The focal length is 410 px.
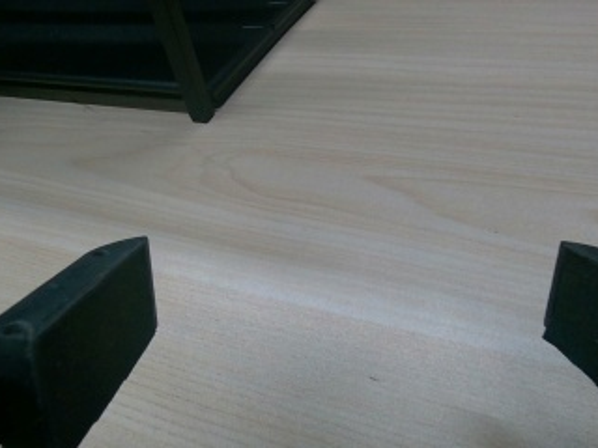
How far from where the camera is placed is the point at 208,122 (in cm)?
32.6

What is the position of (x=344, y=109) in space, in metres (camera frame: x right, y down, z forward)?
(0.036, -0.089, 0.313)

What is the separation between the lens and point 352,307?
192 mm

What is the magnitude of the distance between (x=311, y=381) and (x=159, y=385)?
66 mm

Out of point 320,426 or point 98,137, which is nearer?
point 320,426

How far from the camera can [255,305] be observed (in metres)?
0.20

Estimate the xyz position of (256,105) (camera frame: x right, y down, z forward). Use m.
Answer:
(-0.034, -0.097, 0.334)

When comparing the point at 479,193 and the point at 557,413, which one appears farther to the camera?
the point at 479,193

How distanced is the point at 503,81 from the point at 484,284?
0.657 feet

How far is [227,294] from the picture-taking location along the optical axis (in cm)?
20.7

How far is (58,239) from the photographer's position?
0.828ft

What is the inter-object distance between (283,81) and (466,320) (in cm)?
26.1

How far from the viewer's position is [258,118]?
0.32m

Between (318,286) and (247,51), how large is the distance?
25.2cm

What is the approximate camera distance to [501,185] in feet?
0.76

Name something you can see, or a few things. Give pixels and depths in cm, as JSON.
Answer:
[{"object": "rack", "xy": [187, 56], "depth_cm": 30.2}]

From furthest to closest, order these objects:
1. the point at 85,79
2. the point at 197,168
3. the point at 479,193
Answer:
the point at 85,79
the point at 197,168
the point at 479,193

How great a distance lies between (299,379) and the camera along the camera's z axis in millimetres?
171
